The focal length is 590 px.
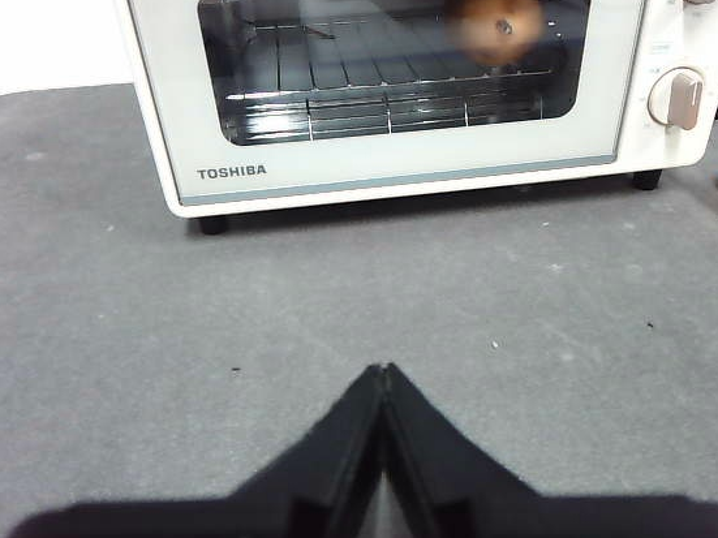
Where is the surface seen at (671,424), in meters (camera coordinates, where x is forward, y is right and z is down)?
(0.257, 0.137, 0.068)

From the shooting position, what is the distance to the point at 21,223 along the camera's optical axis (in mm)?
435

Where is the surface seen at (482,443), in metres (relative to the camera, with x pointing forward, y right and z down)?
(0.253, 0.053, 0.075)

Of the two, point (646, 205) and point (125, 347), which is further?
point (646, 205)

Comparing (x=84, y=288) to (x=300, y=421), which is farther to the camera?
(x=84, y=288)

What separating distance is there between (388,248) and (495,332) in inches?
4.02

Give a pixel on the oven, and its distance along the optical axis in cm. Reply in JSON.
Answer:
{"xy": [398, 179], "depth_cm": 38.6}

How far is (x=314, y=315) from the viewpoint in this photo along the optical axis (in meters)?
0.33

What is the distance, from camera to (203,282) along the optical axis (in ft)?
1.20

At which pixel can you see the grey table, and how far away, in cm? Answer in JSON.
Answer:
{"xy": [151, 328], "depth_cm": 33.0}

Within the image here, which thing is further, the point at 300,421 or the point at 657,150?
the point at 657,150

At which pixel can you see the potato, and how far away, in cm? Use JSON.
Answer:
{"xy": [498, 22], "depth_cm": 34.2}

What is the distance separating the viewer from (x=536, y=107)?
372mm

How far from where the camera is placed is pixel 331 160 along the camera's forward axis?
37.4 cm

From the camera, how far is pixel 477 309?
32.8 centimetres

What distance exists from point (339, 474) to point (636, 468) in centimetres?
20.1

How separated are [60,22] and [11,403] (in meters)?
0.54

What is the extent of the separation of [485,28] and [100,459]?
300mm

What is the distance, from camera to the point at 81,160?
52.2 centimetres

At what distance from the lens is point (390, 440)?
107 millimetres
